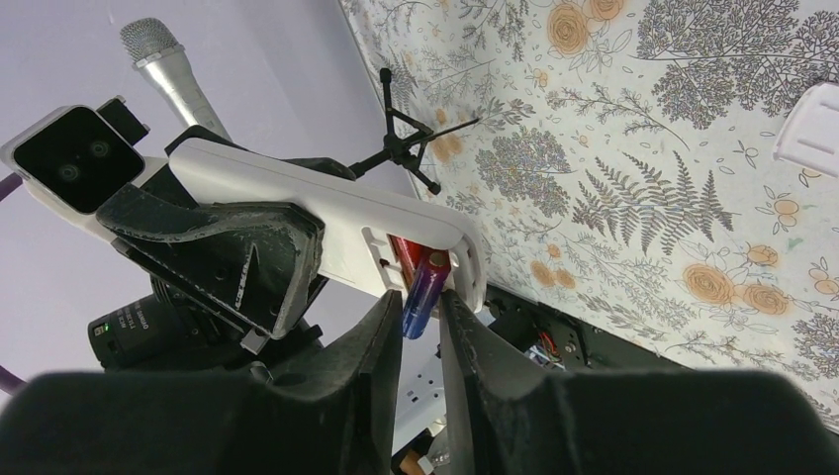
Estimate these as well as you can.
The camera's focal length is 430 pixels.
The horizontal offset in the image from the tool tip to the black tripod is 3.4 centimetres to the left.
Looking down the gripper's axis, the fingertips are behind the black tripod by 36.1 centimetres.
